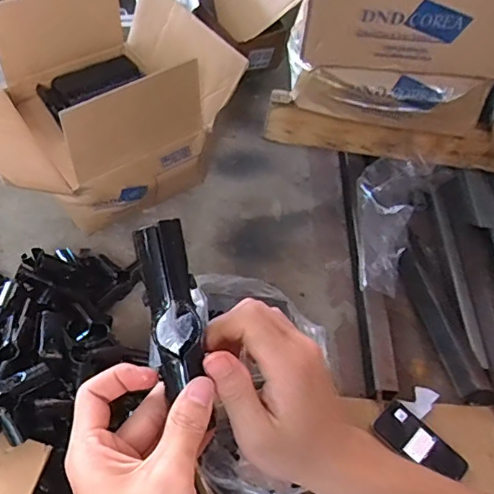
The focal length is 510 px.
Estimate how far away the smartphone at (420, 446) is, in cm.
79.6
